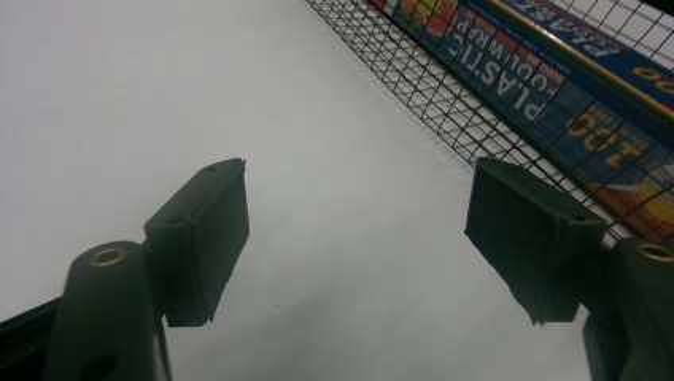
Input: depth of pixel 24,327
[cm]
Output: Approximately 5.9 cm
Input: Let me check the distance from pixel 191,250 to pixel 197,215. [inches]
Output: Approximately 0.3 in
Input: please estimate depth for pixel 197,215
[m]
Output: Approximately 0.071 m
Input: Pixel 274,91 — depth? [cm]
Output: Approximately 21.1 cm
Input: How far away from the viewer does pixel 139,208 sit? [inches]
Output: Approximately 5.6 in
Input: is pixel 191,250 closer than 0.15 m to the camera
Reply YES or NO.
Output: YES
